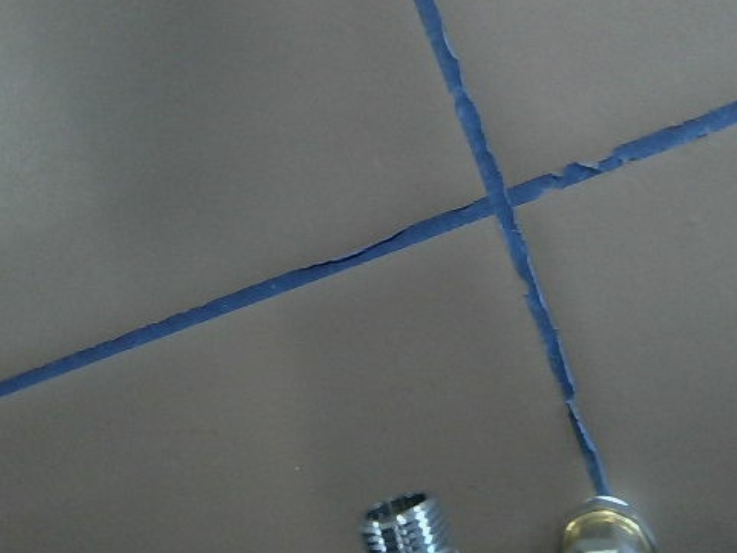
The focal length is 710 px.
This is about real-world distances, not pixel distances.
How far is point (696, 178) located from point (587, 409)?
0.400 ft

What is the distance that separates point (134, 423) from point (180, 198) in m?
0.14

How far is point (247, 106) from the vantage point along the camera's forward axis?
0.40 meters

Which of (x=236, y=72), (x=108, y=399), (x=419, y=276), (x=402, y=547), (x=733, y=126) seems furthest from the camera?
(x=108, y=399)

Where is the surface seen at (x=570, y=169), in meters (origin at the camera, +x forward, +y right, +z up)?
(0.349, 0.100, 0.053)

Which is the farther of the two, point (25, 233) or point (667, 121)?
point (25, 233)

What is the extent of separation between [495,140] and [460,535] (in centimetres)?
20.5

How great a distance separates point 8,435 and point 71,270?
119mm

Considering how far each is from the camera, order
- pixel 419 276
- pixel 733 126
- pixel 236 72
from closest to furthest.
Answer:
pixel 733 126, pixel 419 276, pixel 236 72

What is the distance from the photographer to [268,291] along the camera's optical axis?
0.40 meters

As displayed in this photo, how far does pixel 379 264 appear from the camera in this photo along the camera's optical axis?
1.250 feet

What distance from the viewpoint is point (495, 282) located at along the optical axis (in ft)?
1.19

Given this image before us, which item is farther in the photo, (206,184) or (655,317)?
(206,184)

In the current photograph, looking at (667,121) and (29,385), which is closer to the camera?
(667,121)

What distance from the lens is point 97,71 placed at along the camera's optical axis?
43.5 cm

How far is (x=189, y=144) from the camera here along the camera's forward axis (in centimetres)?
41.6

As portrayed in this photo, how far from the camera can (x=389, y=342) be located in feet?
1.25

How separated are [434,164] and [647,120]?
4.15 inches

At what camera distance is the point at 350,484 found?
0.39 meters

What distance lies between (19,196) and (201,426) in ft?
0.63

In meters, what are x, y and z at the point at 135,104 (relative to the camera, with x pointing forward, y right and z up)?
(0.427, -0.141, 0.104)

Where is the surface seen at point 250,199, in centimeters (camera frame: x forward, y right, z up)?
(40.4, -6.7, 4.4)

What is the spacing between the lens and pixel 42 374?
0.45m
